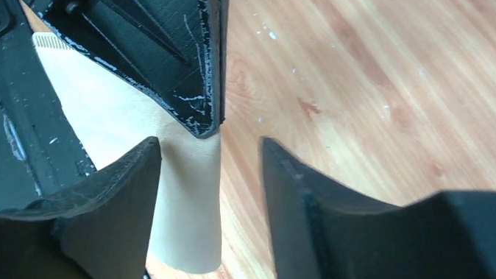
Operator: the tan paper at (115, 116) less than 9.2 cm from the end effector fingertips
True or false?
Robot: True.
